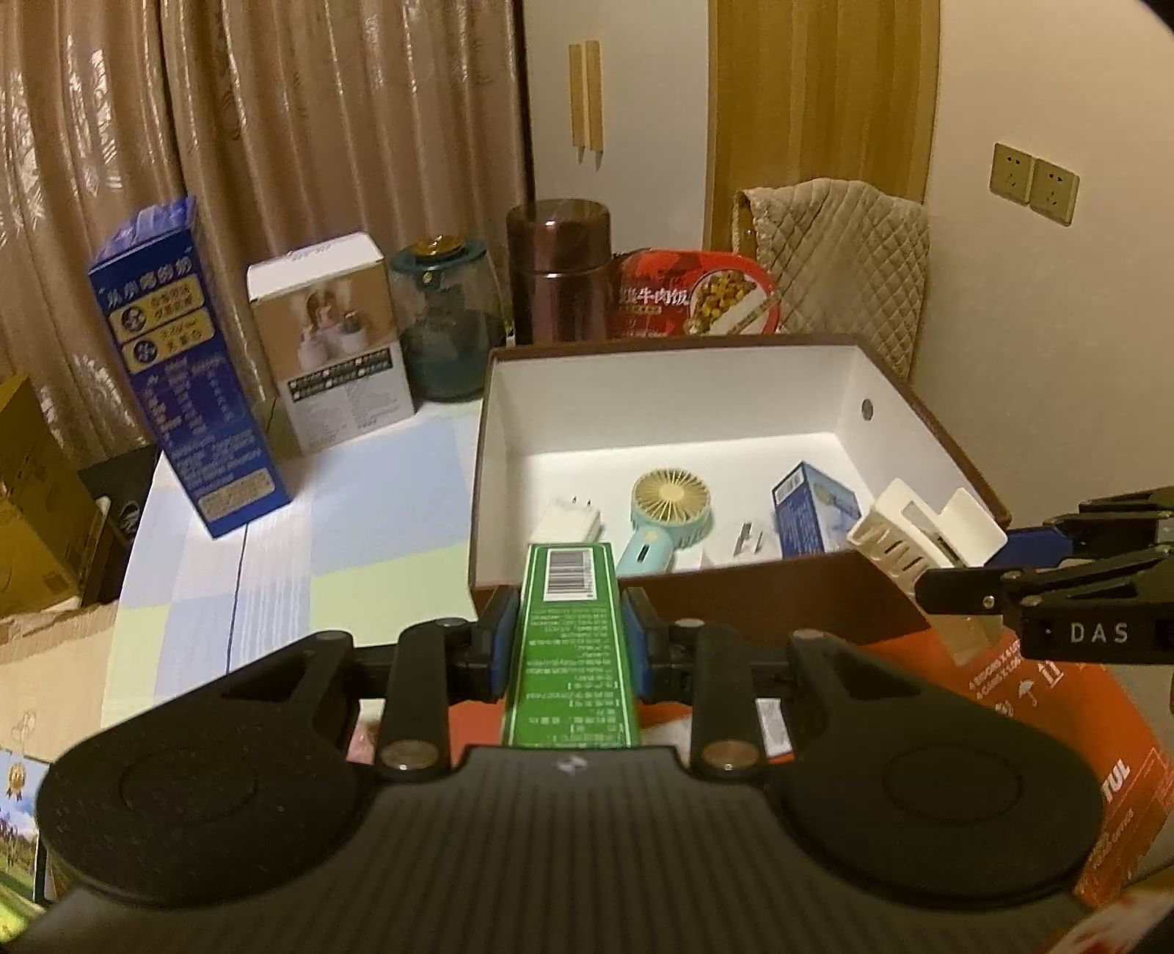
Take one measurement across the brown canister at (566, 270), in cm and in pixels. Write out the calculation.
Physical size ~ 10.5 cm
Endpoints: (510, 274), (611, 267)
Size in pixels = sqrt((611 - 510)**2 + (274 - 267)**2) = 101 px
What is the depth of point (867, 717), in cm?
6.2
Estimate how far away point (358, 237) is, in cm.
50.0
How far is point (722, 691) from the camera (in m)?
0.08
